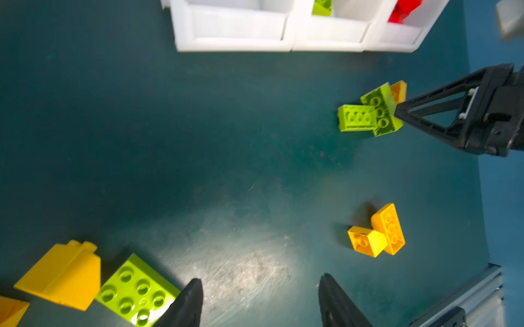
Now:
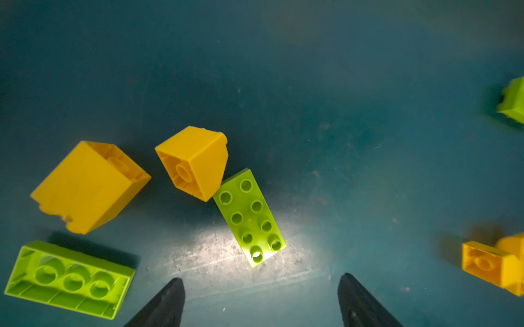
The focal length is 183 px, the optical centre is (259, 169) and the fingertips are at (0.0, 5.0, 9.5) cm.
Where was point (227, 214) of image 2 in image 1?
[115, 308]
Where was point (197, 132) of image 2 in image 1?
[59, 252]
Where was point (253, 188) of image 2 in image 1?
[135, 275]
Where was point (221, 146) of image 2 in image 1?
[87, 256]
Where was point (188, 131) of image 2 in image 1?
[51, 253]
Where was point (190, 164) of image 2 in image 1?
[47, 295]
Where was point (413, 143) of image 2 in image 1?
[280, 174]
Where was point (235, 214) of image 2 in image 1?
[123, 306]
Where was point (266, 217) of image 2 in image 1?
[158, 292]
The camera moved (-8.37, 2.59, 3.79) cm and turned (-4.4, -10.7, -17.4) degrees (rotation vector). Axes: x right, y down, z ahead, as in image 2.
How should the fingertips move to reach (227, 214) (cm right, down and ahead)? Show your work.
In image 1: (115, 308)
Lens distortion: small
Without the rotation = (115, 308) rotated by (4.4, 10.7, 17.4) degrees = (142, 236)
Disparity in x = 142 - 227 = -85 px
Pixels from centre = 142 - 259 = -117 px
Depth = (focal length × move right - pixels from centre × move ahead) / disparity = (183 × (-8.37) - (-117) × 3.79) / (-85) = (-1531.71 - (-443.43)) / (-85) = -1088.28 / (-85) = 12.8 cm
Right of the camera ≈ -2.2 cm
Down from the camera ≈ 2.9 cm
Offset = (right, down, depth) - fingertips = (-2.2, 2.9, 12.8) - (0.0, 5.0, 9.5) = (-2.2, -2.1, 3.3) cm
Between the fingers? no
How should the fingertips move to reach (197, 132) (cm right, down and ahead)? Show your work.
In image 1: (59, 252)
Lens distortion: small
Without the rotation = (59, 252) rotated by (4.4, 10.7, 17.4) degrees = (114, 177)
Disparity in x = 114 - 197 = -83 px
Pixels from centre = 114 - 259 = -145 px
Depth = (focal length × move right - pixels from centre × move ahead) / disparity = (183 × (-8.37) - (-145) × 3.79) / (-83) = (-1531.71 - (-549.55)) / (-83) = -982.16 / (-83) = 11.8 cm
Right of the camera = (x - centre x) × depth / focal length = (197 - 259) × 11.8 / 183 = -4.0 cm
Down from the camera = (y - centre y) × depth / focal length = (132 - 169) × 11.8 / 183 = -2.4 cm
Offset = (right, down, depth) - fingertips = (-4.0, -2.4, 11.8) - (0.0, 5.0, 9.5) = (-4.0, -7.4, 2.3) cm
Between the fingers? no
